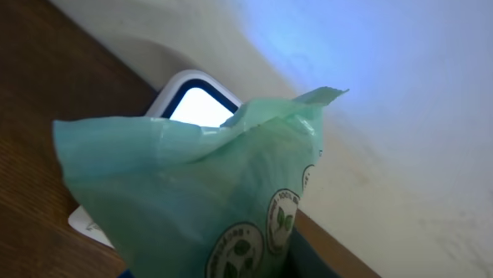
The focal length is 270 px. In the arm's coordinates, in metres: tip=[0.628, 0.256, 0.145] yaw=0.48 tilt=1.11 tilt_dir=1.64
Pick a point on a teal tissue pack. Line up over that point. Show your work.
Teal tissue pack: pixel (193, 213)
Where the gripper would land: (98, 255)
Gap right in the image: about -0.027 m, ignoring height (the point only appears right of the landing spot because of the viewpoint)
Gap up in the image: about -0.004 m
Image right, in the arm's axes = (cos(yaw), sin(yaw)) = (cos(0.48), sin(0.48)) = (0.887, 0.462)
Image up, in the arm's axes = (-sin(yaw), cos(yaw)) = (-0.462, 0.887)
Move = gap right * image right + gap up * image up = -0.027 * (0.887, 0.462) + (-0.004) * (-0.462, 0.887) = (-0.022, -0.016) m
New position = tip + move = (0.628, 0.256) + (-0.022, -0.016) = (0.606, 0.240) m
Distance to move = sqrt((-0.022)^2 + (-0.016)^2) = 0.027 m
Lined up already (within 0.02 m)? 0.027 >= 0.02, so no
